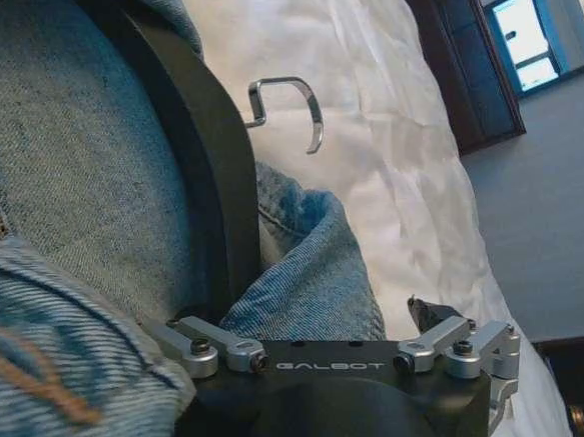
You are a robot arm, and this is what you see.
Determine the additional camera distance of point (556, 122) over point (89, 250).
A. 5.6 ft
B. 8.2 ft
B. 8.2 ft

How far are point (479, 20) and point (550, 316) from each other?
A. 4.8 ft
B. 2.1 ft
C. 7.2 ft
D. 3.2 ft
C. 7.2 ft

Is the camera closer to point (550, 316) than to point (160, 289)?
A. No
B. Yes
A. No

